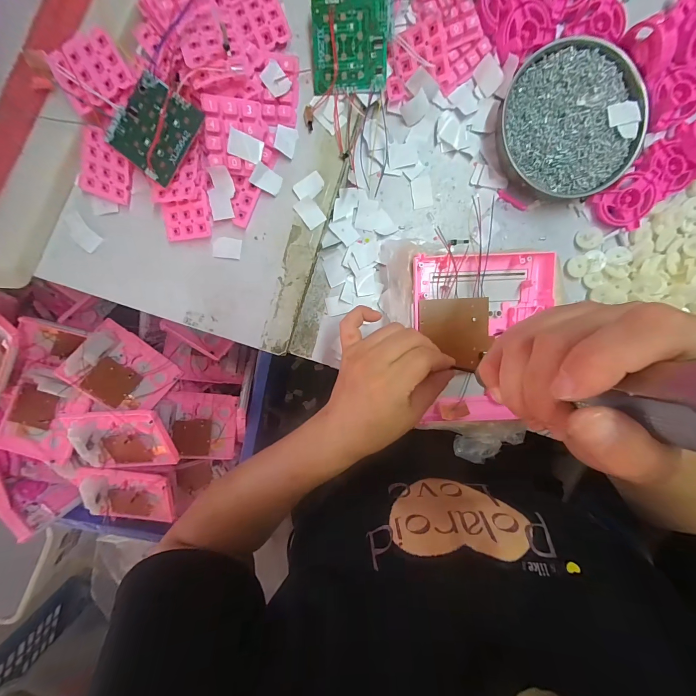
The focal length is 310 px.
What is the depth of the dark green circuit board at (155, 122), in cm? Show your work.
Edge pixels: (179, 94), (133, 165)
Real span ≈ 7.6 cm
Span in pixels = √((179 - 133)² + (165 - 94)²) = 85 px
Distance from the camera = focal length × real span / span in pixels = 310 × 7.6 / 85 = 27.7 cm
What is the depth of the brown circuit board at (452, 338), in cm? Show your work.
Edge pixels: (457, 298), (458, 370)
Real span ≈ 7.0 cm
Span in pixels = √((458 - 457)² + (370 - 298)²) = 72 px
Distance from the camera = focal length × real span / span in pixels = 310 × 7.0 / 72 = 30.1 cm
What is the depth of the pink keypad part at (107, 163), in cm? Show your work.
Edge pixels: (101, 128), (101, 199)
Real span ≈ 6.8 cm
Span in pixels = 199 - 128 = 71 px
Distance from the camera = focal length × real span / span in pixels = 310 × 6.8 / 71 = 29.7 cm
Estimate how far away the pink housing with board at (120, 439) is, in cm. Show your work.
Edge pixels: (69, 440), (171, 438)
Real span ≈ 18.5 cm
Span in pixels = √((171 - 69)² + (440 - 438)²) = 102 px
Distance from the camera = focal length × real span / span in pixels = 310 × 18.5 / 102 = 56.2 cm
